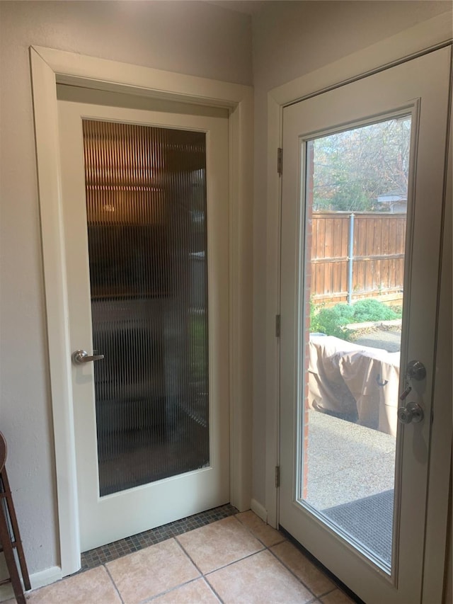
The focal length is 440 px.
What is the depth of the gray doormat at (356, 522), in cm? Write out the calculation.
Endpoints: (389, 489), (389, 564)
Real size ~ 30.2 cm
Size in pixels = 564 - 489 = 75 px
Depth = focal length * real size / size in pixels = 440 * 30.2 / 75 = 177.2 cm
